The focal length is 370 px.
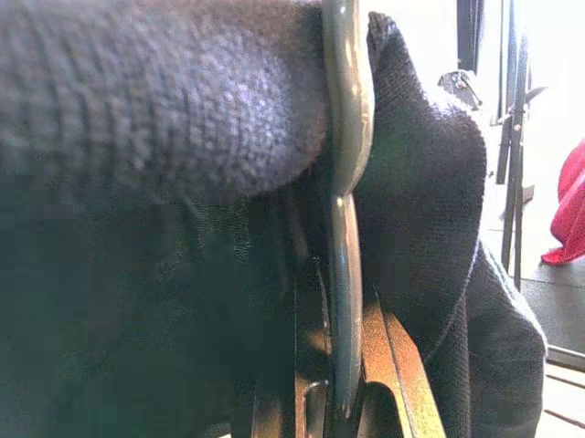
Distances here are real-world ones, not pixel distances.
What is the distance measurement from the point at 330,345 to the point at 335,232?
0.022 meters

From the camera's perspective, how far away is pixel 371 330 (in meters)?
0.073

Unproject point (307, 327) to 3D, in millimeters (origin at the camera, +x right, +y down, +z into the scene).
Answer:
(3, 22, 73)

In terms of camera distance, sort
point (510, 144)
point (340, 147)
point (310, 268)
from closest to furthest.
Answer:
point (340, 147) → point (310, 268) → point (510, 144)

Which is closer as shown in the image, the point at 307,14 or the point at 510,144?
the point at 307,14

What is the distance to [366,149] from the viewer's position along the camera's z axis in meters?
0.058

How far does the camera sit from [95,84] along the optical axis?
0.226 ft

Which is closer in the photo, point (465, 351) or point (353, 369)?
point (353, 369)

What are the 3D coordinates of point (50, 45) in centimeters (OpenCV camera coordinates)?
(-4.2, -3.0, 6.4)

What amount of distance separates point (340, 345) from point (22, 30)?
7.9 cm

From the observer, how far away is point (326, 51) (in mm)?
57

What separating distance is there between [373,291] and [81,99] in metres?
0.071

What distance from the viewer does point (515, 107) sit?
67.8 centimetres

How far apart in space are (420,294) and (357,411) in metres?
0.036

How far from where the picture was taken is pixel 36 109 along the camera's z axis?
0.070 metres

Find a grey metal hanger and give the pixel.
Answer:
(343,182)

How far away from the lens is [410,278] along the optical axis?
0.092m

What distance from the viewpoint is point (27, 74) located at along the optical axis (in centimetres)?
7.0
